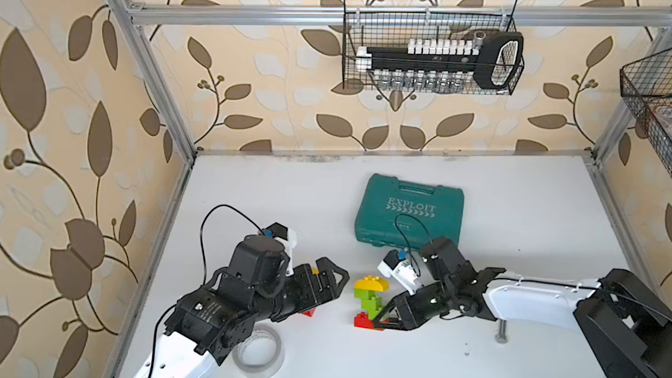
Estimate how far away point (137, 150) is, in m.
0.997
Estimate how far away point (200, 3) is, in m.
0.934
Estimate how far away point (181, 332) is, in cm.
49.7
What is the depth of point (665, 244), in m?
1.007
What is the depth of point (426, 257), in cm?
75.0
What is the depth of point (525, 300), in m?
0.595
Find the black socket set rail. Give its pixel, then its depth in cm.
(493, 59), 84.6 cm
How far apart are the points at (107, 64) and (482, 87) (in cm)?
79.4
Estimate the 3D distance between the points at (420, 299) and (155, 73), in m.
0.820
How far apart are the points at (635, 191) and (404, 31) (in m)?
0.756
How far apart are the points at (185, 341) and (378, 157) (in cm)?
83.5
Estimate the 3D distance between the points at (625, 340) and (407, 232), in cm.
56.4
